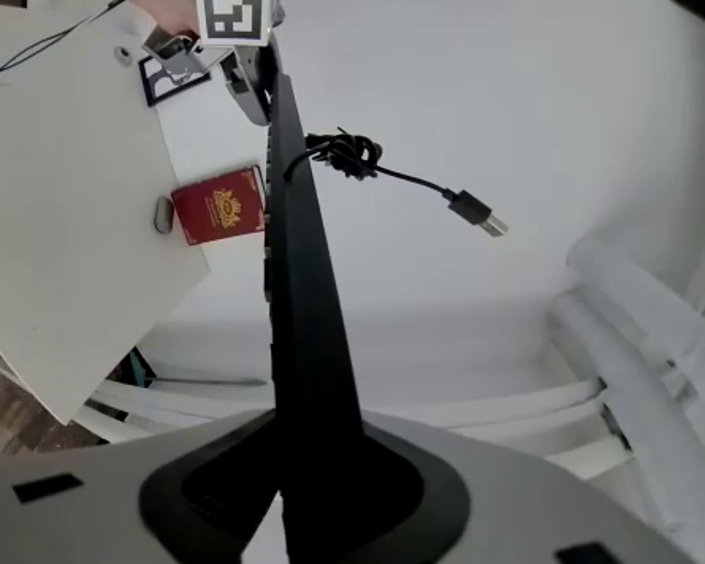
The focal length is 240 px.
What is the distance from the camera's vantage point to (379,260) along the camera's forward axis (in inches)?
28.70

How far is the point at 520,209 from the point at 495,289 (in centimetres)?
26.9

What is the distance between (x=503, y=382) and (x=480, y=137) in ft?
2.87

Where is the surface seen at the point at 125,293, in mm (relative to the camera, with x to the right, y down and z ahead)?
(-506, 22, 396)

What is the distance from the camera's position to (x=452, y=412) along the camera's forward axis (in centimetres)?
59.4

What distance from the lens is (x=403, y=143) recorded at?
562 mm

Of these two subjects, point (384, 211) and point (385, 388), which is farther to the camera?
point (385, 388)

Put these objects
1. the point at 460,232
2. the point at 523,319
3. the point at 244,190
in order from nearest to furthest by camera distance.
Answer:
1. the point at 244,190
2. the point at 460,232
3. the point at 523,319

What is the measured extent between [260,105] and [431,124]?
465mm

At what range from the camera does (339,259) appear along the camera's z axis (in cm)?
72.6

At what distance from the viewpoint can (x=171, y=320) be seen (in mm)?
860

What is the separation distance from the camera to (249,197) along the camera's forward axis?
575 mm

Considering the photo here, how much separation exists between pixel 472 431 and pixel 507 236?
21.94 inches

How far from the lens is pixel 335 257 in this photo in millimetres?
723

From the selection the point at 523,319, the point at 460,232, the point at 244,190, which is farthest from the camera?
the point at 523,319

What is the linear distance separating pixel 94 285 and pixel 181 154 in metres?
0.45

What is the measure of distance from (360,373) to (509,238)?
751 mm

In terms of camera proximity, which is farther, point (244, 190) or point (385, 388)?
point (385, 388)

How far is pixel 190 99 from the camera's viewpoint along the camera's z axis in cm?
47.0

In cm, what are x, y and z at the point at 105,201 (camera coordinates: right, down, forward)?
(-52.6, -18.6, 34.4)

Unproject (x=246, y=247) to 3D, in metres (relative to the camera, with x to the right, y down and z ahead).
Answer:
(-0.331, -0.111, 0.701)

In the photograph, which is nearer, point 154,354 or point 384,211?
point 384,211

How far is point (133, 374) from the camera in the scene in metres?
1.04
